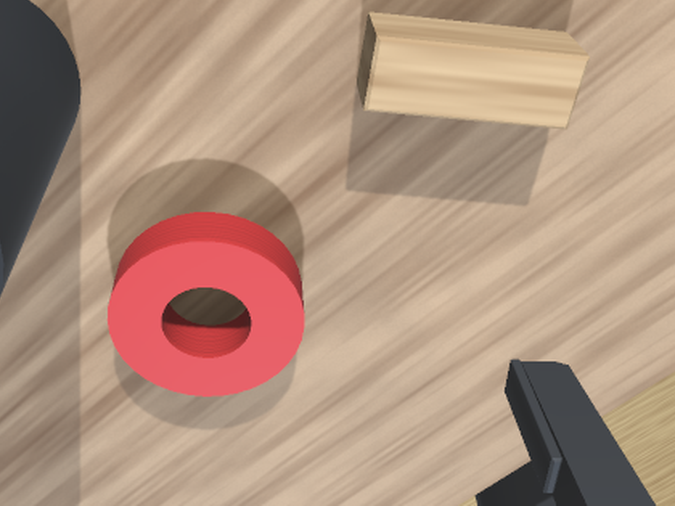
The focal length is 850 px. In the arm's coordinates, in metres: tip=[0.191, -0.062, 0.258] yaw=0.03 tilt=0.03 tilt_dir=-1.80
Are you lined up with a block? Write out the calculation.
Block: at (470, 71)
Spot straight below the gripper: (252, 6)
Offset right in the image: about 0.064 m
Offset up in the image: about -0.010 m
Image right, in the arm's axes = (cos(yaw), sin(yaw)) = (cos(0.03), sin(0.03)) = (1.000, 0.030)
Image up, in the arm's axes = (-sin(yaw), cos(yaw)) = (-0.030, 1.000)
Move = offset right * image right + offset up * image up = 0.064 * (1.000, 0.030) + (-0.010) * (-0.030, 1.000) = (0.064, -0.008) m
Target = tip + move = (0.191, -0.062) + (0.064, -0.008) = (0.255, -0.070) m
Length of the move = sqrt(0.064^2 + (-0.008)^2) = 0.064 m
Lined up (within 0.02 m)? 0.064 >= 0.02, so no
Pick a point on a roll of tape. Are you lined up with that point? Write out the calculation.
Roll of tape: at (206, 262)
Spot straight below the gripper: (252, 6)
Offset right in the image: about -0.014 m
Offset up in the image: about -0.082 m
Image right, in the arm's axes = (cos(yaw), sin(yaw)) = (cos(0.03), sin(0.03)) = (1.000, 0.030)
Image up, in the arm's axes = (-sin(yaw), cos(yaw)) = (-0.030, 1.000)
Move = offset right * image right + offset up * image up = -0.014 * (1.000, 0.030) + (-0.082) * (-0.030, 1.000) = (-0.012, -0.082) m
Target = tip + move = (0.191, -0.062) + (-0.012, -0.082) = (0.179, -0.144) m
Length of the move = sqrt((-0.012)^2 + (-0.082)^2) = 0.083 m
Lined up (within 0.02 m)? 0.083 >= 0.02, so no
